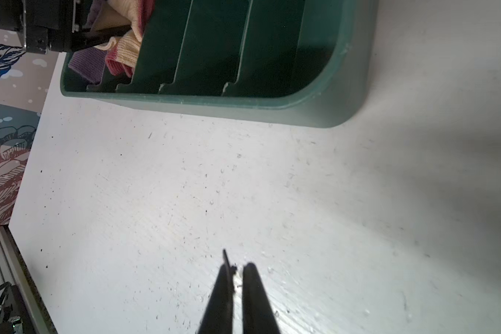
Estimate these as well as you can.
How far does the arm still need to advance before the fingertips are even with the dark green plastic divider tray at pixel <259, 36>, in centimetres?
10.9 centimetres ahead.
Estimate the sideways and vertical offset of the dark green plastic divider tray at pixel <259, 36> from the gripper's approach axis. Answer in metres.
It's 0.017 metres right and 0.067 metres up in the gripper's frame.
